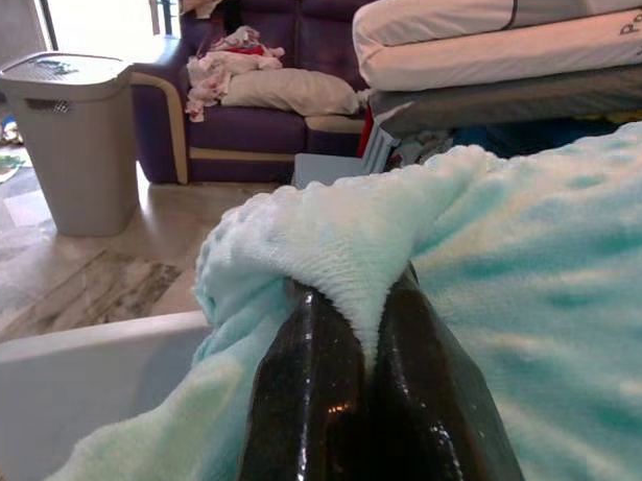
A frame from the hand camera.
3D distance between the point at (400, 269) and the point at (505, 308) - 36mm.
the point at (397, 269) range from camera - 79mm.
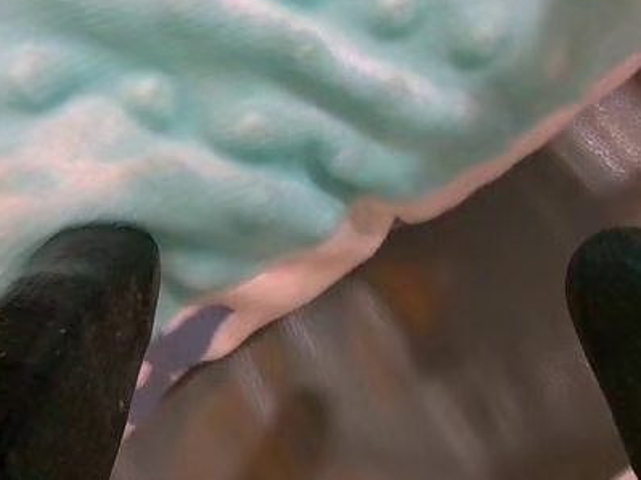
3D distance between the point at (269, 196) and the point at (124, 413) - 40mm.
the point at (124, 413) range from camera - 93mm.
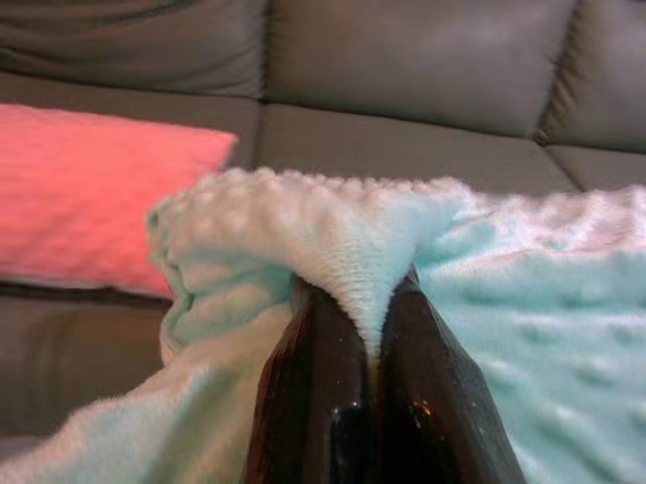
3D distance between the point at (536, 158) and the point at (593, 121) - 176mm.
the point at (17, 292) range from camera - 405mm.
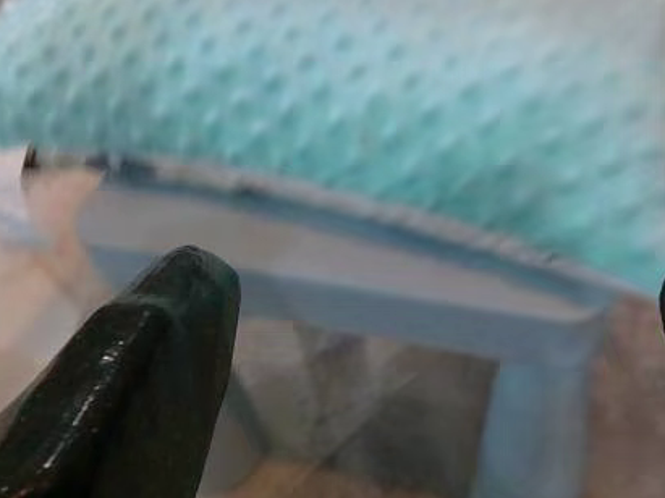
3D distance between the point at (201, 233) and the point at (317, 37) - 116mm.
the point at (55, 374) range from camera - 68mm.
